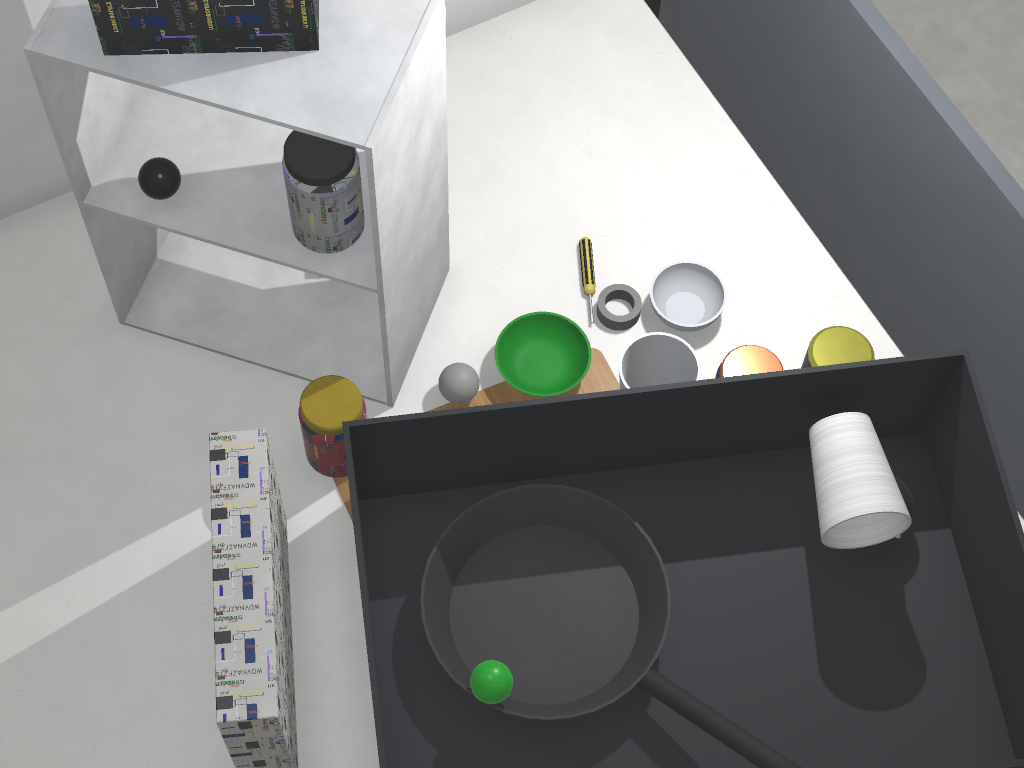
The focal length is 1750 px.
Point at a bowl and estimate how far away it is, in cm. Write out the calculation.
Position in the image: (543, 354)
Endpoints: (495, 354), (591, 354)
Span in the image = 591 - 495 = 96 px
Actual span ~ 10.0 cm
Depth = focal length * actual span / span in the image = 1750 * 10.0 / 96 = 182.3 cm
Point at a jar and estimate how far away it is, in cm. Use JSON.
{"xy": [323, 192], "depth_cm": 154.4}
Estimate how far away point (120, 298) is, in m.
1.828
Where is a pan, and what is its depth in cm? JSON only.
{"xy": [560, 609], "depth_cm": 171.5}
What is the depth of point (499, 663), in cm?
161.7
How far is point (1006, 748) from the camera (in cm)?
166.4
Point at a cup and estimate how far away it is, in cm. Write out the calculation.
Position in the image: (854, 484)
Endpoints: (851, 412), (868, 545)
Span in the image = sqrt((868 - 851)**2 + (545 - 412)**2) = 134 px
Actual span ~ 13.1 cm
Depth = focal length * actual span / span in the image = 1750 * 13.1 / 134 = 171.1 cm
